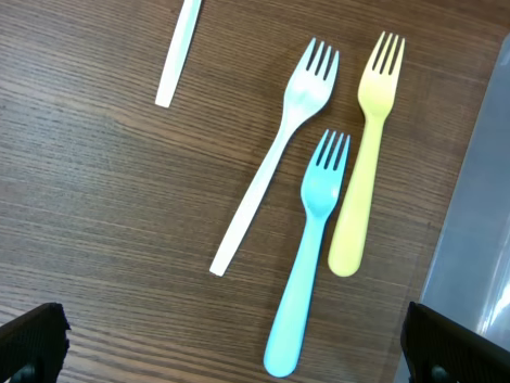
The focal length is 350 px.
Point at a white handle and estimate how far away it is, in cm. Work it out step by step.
Position in the image: (255, 191)
Endpoints: (215, 273), (286, 132)
Size in pixels = √((286 − 215)² + (273 − 132)²) = 158 px
Actual size ≈ 10.1 cm
Depth = focal length × actual size / size in pixels = 350 × 10.1 / 158 = 22.4 cm
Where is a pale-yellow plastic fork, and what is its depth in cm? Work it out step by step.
Position in the image: (381, 74)
Endpoints: (341, 276), (388, 35)
Size in pixels = √((388 − 341)² + (276 − 35)²) = 246 px
Actual size ≈ 16.6 cm
Depth = focal length × actual size / size in pixels = 350 × 16.6 / 246 = 23.6 cm
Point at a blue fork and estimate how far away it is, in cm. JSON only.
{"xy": [323, 177], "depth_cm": 22.9}
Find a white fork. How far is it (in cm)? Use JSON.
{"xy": [311, 83], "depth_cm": 21.9}
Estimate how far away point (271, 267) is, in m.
0.228
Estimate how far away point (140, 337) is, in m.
0.217
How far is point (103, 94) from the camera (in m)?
0.217
